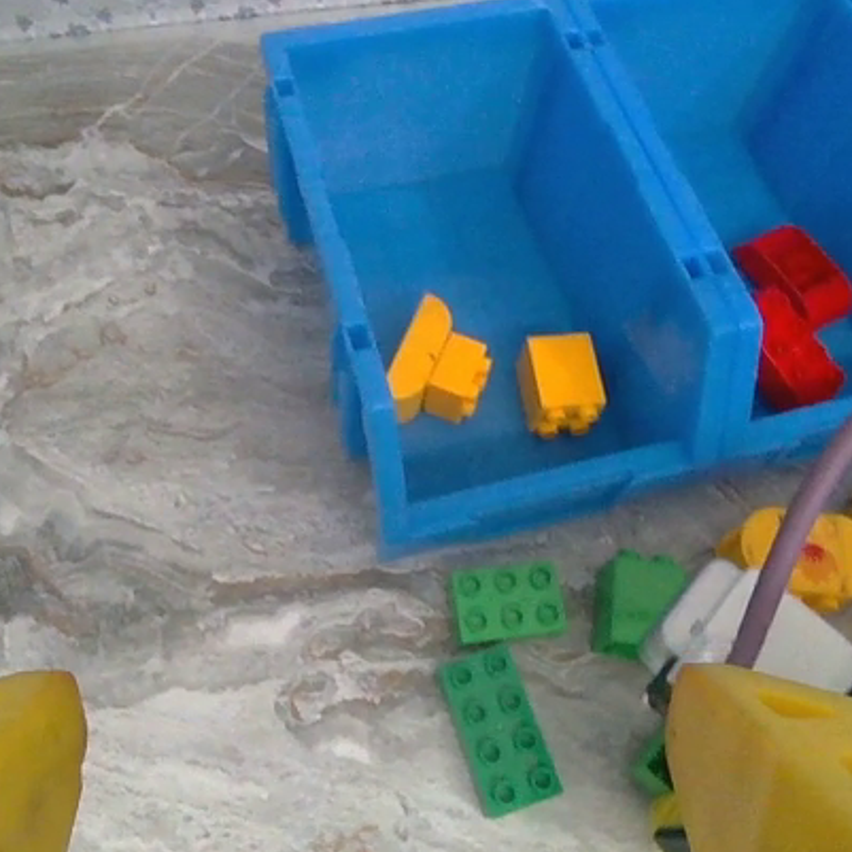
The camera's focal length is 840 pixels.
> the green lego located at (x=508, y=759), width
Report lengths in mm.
33
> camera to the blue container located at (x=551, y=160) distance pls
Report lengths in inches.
17.4
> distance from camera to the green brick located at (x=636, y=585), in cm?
36.4
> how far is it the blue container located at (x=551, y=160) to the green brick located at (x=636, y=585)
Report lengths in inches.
8.8
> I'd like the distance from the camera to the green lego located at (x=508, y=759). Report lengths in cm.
34.3
